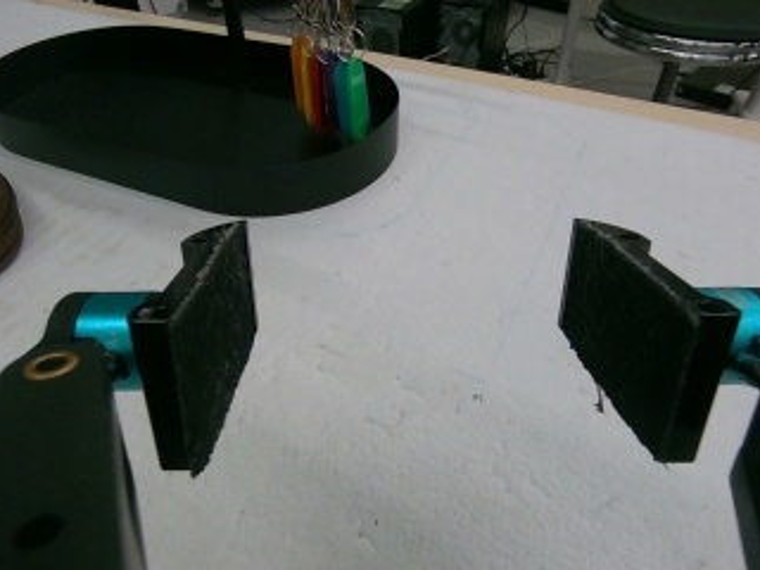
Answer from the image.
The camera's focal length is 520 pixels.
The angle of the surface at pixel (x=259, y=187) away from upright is 1 degree.
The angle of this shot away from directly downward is 46 degrees.
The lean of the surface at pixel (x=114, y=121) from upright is 89 degrees.
